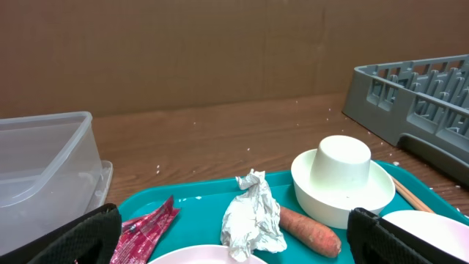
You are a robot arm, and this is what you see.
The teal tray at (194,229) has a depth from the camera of 11.3 inches.
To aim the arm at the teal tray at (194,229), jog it 1.9 inches to the left and 6.3 inches down.
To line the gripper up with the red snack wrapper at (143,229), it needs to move 4.0 inches to the left.
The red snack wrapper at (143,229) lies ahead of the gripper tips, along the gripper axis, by 4.7 inches.
